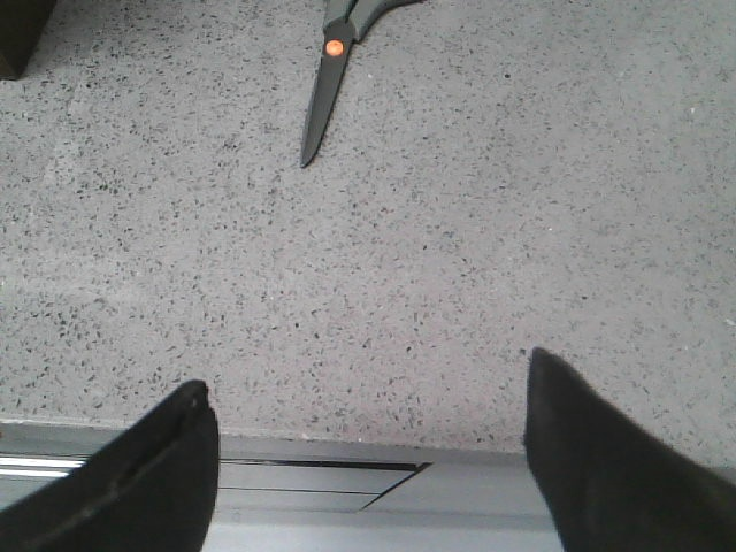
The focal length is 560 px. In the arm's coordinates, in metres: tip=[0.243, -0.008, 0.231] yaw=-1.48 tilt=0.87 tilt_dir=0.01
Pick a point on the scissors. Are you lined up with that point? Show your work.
Scissors: pixel (340, 22)
Going straight down, the gripper lands at: (350, 495)
Offset right in the picture ≈ -0.006 m
Offset up in the picture ≈ 0.256 m
Picture right, in the arm's axes = (cos(yaw), sin(yaw)) = (cos(-1.48), sin(-1.48)) = (0.091, -0.996)
Picture up, in the arm's axes = (-sin(yaw), cos(yaw)) = (0.996, 0.091)
Move = offset right * picture right + offset up * picture up = -0.006 * (0.091, -0.996) + 0.256 * (0.996, 0.091) = (0.254, 0.029) m
Goal = tip + move = (0.243, -0.008) + (0.254, 0.029) = (0.497, 0.021) m
Distance to move = sqrt(0.254^2 + 0.029^2) = 0.256 m
Lined up (within 0.02 m)? 0.256 >= 0.02, so no
